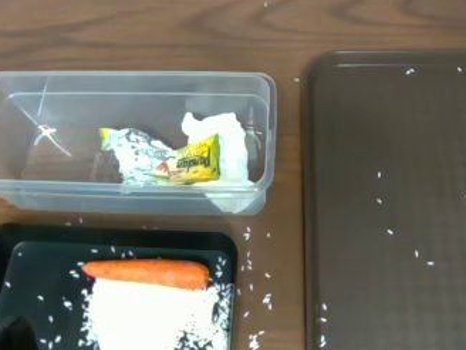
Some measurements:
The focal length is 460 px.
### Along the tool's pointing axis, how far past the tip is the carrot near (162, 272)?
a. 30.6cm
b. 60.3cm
a.

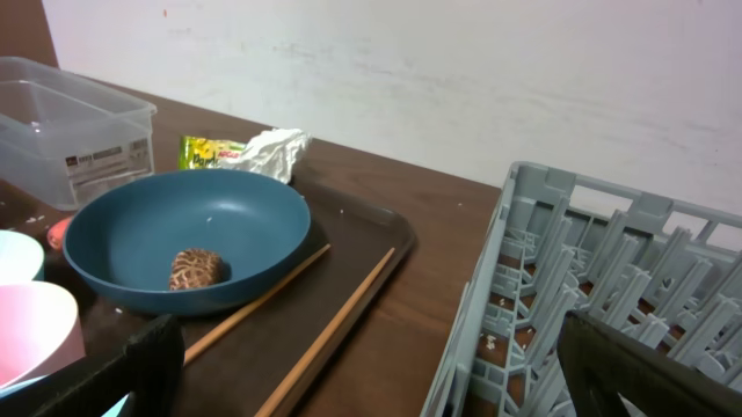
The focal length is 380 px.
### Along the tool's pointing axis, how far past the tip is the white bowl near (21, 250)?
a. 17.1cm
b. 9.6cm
a.

